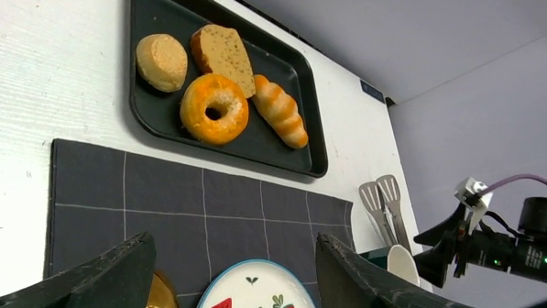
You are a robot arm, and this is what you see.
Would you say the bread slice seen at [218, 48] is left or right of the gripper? left
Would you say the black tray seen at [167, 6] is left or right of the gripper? left
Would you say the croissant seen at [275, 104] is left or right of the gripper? right
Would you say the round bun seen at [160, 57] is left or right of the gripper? left
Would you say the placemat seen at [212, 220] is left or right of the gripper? left
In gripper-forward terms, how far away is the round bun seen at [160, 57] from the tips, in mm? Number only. 294
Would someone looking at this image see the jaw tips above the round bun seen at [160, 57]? no
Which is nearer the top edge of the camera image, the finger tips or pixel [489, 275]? the finger tips
